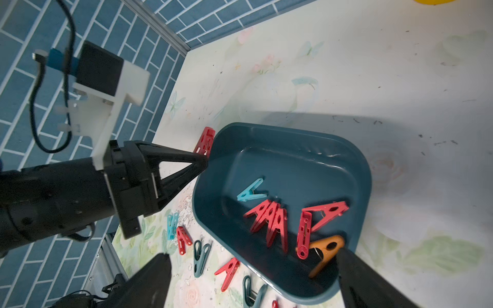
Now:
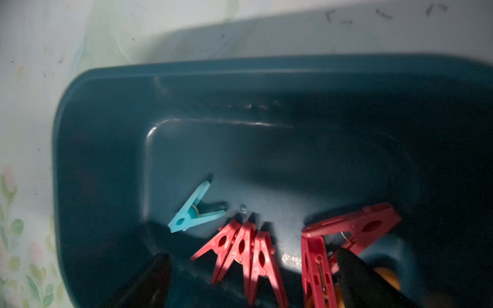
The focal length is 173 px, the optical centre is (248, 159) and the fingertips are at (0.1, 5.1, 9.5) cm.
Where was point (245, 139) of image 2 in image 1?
[285, 162]
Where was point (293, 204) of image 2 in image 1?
[301, 197]
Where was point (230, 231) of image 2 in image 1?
[267, 203]
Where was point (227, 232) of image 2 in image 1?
[265, 204]
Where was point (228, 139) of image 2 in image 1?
[277, 160]
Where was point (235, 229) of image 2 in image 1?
[269, 202]
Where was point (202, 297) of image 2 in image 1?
[244, 238]
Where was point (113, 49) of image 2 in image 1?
[236, 113]
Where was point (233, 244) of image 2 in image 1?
[266, 210]
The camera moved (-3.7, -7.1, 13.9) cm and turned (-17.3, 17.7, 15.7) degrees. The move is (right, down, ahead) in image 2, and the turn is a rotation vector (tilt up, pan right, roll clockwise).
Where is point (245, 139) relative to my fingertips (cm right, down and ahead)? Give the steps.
Same point in image 1: (285, 162)
Lens distortion: small
Without the rotation = (285, 162) rotated by (17.3, -17.7, -15.7) degrees = (224, 106)
Shift in y = 106 − 139 = -33 px
Pixels from centre = 106 − 159 = -53 px
Depth = (focal length × move down − pixels from centre × move ahead) / shift = (173 × (-7.1) − (-53) × 13.9) / (-33) = (-1228.3 − (-736.7)) / (-33) = -491.6 / (-33) = 14.9 cm
Right of the camera = (x − centre x) × depth / focal length = (245 − 248) × 14.9 / 173 = -0.3 cm
Down from the camera = (y − centre y) × depth / focal length = (139 − 159) × 14.9 / 173 = -1.7 cm
From the fingertips = (right, down, depth) − fingertips = (-0.3, -1.7, 14.9) − (0.1, 5.1, 9.5) = (-0.4, -6.8, 5.4) cm
Between the fingers? no
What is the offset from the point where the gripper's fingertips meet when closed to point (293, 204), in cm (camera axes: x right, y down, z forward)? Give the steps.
Same point in image 1: (301, 197)
Lens distortion: small
Without the rotation = (301, 197) rotated by (17.3, -17.7, -15.7) degrees = (247, 136)
Shift in y = 136 − 204 = -68 px
Pixels from centre = 136 − 159 = -23 px
Depth = (focal length × move down − pixels from centre × move ahead) / shift = (173 × (-7.1) − (-23) × 13.9) / (-68) = (-1228.3 − (-319.7)) / (-68) = -908.6 / (-68) = 13.4 cm
Right of the camera ≈ 3.5 cm
Down from the camera ≈ 3.3 cm
From the fingertips = (right, down, depth) − fingertips = (3.5, 3.3, 13.4) − (0.1, 5.1, 9.5) = (3.4, -1.8, 3.9) cm
Between the fingers? no
